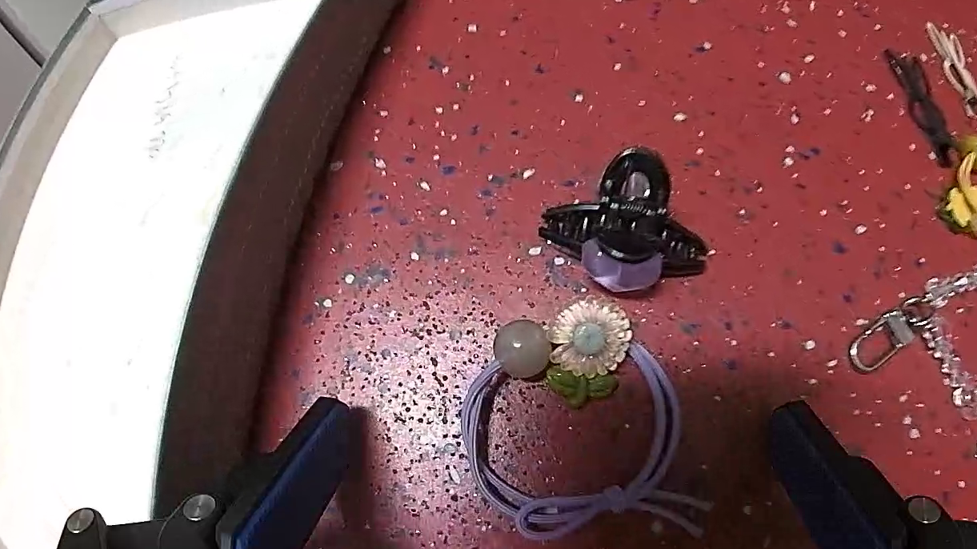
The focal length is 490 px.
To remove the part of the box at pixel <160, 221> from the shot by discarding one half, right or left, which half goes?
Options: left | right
left
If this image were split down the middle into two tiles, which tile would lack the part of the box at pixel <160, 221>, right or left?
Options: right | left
right
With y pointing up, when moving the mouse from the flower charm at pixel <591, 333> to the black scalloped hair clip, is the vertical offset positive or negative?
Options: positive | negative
positive
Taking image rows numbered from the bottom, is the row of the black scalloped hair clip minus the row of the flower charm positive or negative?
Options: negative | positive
positive
